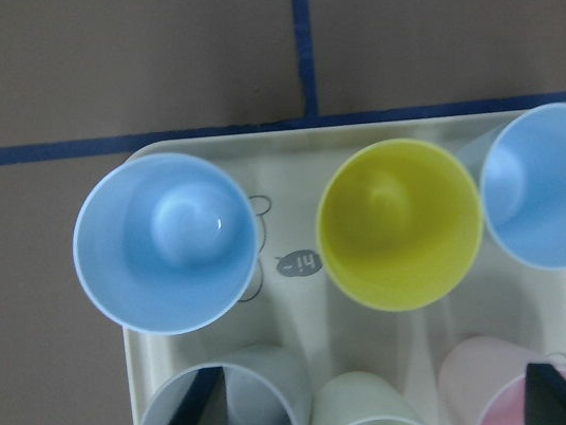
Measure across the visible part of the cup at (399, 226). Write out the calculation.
Actual span: about 7.5 cm
Endpoints: (399, 139), (399, 310)
Span in pixels = 310 - 139 = 171 px
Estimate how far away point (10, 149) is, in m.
0.275
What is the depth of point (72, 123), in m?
0.278
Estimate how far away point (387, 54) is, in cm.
29.8
